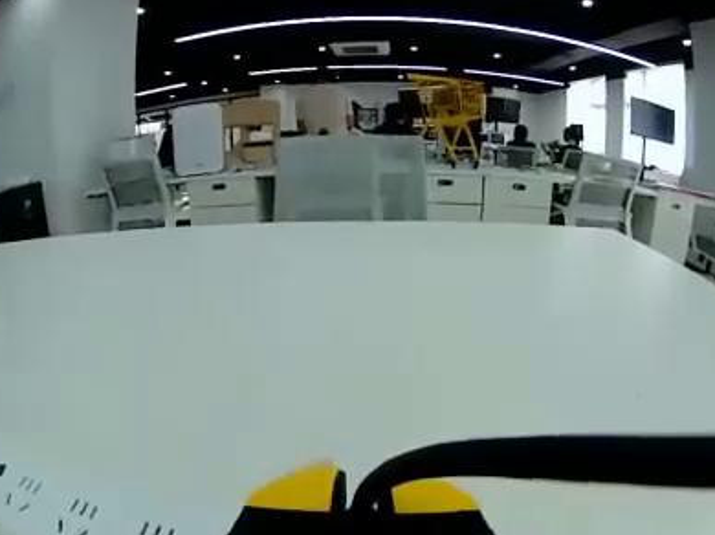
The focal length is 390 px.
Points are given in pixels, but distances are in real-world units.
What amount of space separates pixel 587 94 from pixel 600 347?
6.500m

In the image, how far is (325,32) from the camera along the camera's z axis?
4.617m

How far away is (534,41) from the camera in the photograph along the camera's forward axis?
4465mm

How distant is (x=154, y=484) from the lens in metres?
0.144

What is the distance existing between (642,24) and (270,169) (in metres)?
4.777

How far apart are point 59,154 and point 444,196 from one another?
2.379 m

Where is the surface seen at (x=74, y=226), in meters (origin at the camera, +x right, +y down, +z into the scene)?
(-1.892, -0.296, 2.081)

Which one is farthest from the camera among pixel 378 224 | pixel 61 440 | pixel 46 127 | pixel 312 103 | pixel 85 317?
pixel 312 103

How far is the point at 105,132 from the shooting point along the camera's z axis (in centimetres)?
231.9

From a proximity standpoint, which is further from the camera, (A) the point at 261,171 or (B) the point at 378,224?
(A) the point at 261,171

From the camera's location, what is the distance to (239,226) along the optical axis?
66.5 centimetres

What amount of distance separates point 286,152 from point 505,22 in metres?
4.594

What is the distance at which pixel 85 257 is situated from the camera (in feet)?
1.700

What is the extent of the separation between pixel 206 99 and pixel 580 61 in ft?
18.732

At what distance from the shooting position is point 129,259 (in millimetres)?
499

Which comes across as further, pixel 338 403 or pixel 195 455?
pixel 338 403

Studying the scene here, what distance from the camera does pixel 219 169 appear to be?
2.005 m

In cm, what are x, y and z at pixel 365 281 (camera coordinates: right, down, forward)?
(0.8, 1.4, 39.6)

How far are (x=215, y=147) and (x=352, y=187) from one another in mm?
1211

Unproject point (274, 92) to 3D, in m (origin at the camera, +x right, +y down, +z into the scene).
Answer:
(-1.132, -2.394, 4.822)

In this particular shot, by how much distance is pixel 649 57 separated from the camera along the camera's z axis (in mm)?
3785

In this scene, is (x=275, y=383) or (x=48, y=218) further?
(x=48, y=218)

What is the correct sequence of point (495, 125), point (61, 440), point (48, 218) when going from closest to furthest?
point (61, 440) < point (48, 218) < point (495, 125)
